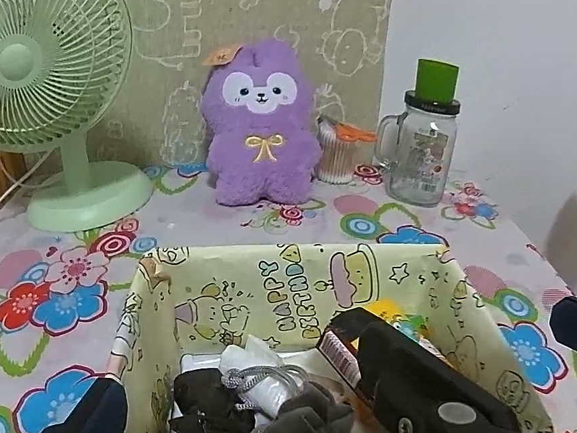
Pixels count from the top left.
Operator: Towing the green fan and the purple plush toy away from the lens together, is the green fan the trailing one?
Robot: yes
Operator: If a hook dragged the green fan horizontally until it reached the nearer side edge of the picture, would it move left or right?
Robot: left
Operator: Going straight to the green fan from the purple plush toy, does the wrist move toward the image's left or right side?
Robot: left
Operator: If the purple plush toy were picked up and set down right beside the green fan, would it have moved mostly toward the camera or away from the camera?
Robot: toward the camera
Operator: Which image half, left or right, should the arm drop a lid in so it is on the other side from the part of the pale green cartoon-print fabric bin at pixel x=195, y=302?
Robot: right
